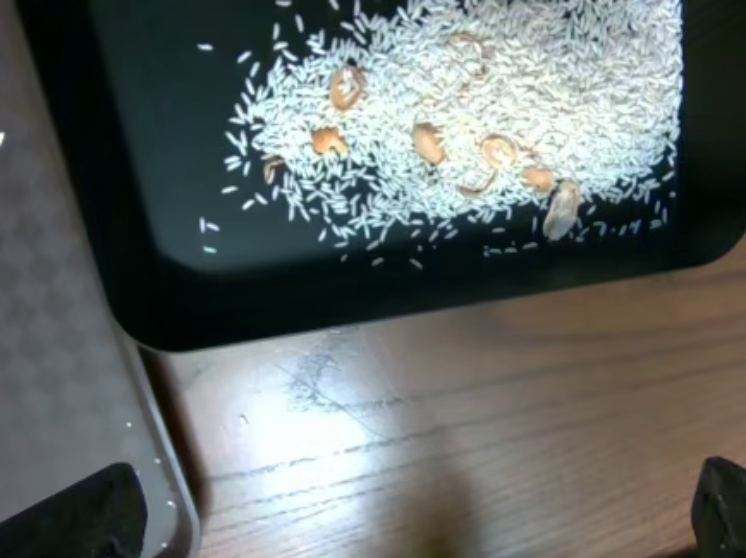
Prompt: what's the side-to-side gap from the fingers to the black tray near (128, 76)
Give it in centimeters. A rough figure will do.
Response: Left 12cm

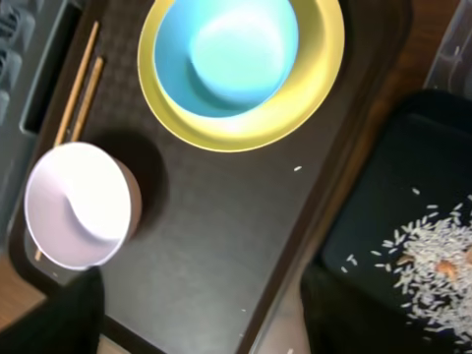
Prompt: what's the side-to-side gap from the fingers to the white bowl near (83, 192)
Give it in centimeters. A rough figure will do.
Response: Left 12cm

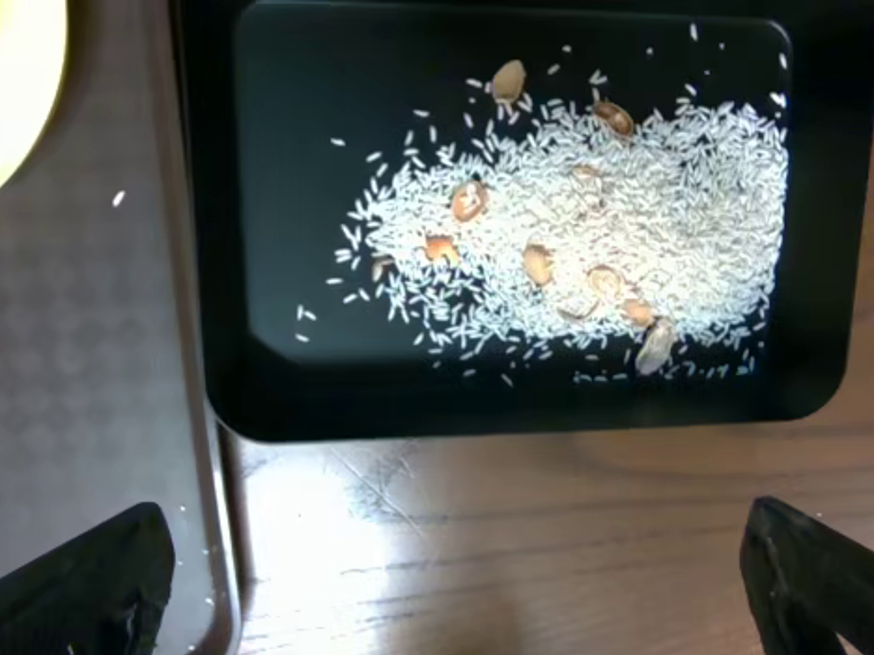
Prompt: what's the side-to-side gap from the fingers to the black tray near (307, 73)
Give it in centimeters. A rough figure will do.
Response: Left 6cm

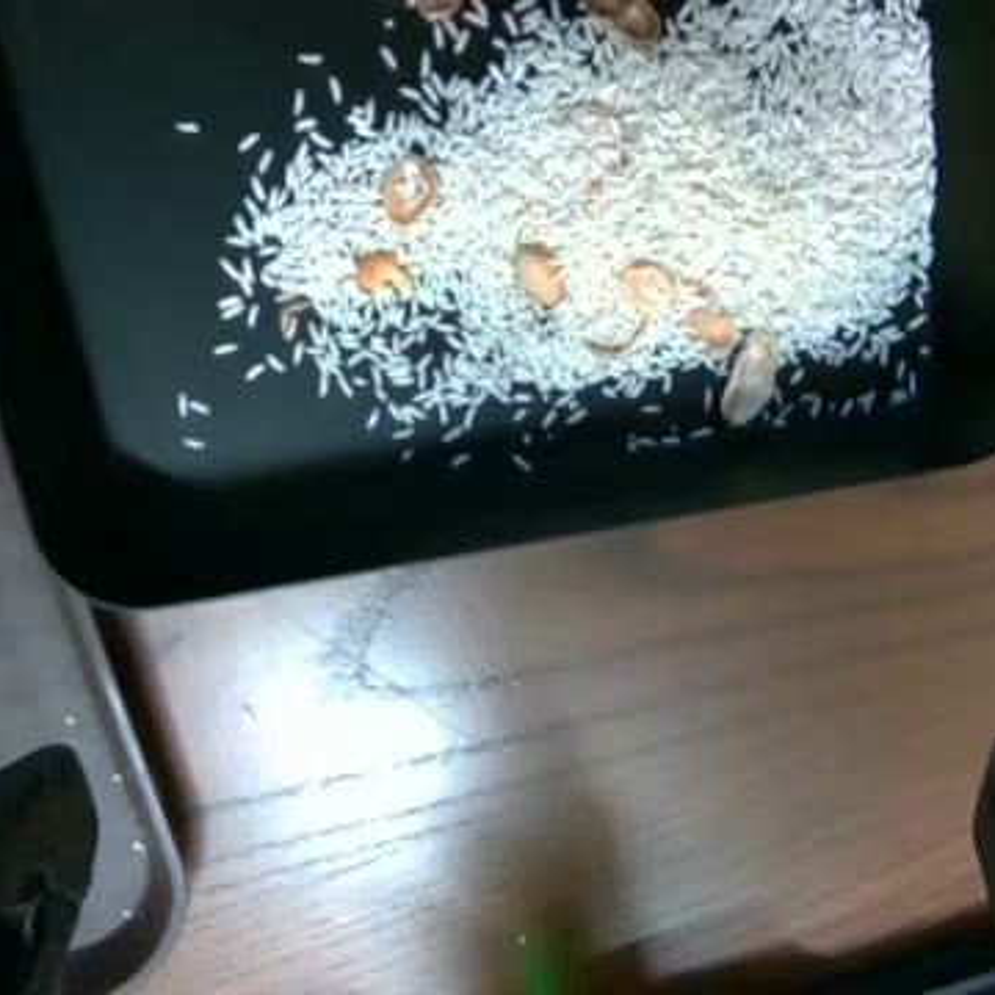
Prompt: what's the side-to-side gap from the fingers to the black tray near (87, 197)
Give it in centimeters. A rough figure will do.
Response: Left 12cm

